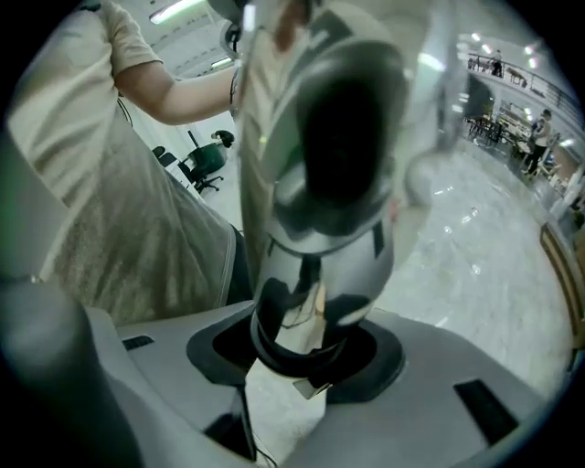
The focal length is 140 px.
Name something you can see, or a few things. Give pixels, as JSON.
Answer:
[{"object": "metal wand", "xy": [321, 228]}]

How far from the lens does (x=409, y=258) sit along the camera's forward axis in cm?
86.6
